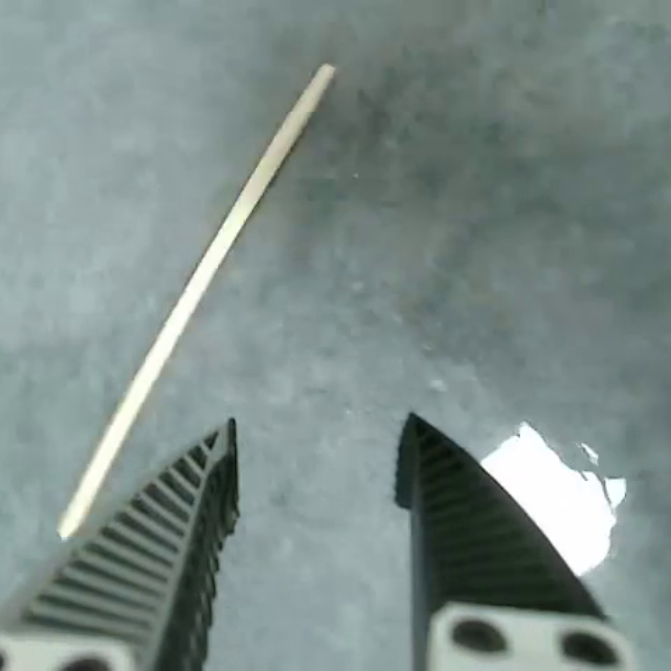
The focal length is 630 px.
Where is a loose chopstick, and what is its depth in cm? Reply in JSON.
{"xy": [200, 287], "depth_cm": 21.8}
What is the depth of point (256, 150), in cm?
20.6
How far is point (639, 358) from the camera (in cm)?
18.2
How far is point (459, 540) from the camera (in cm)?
9.4
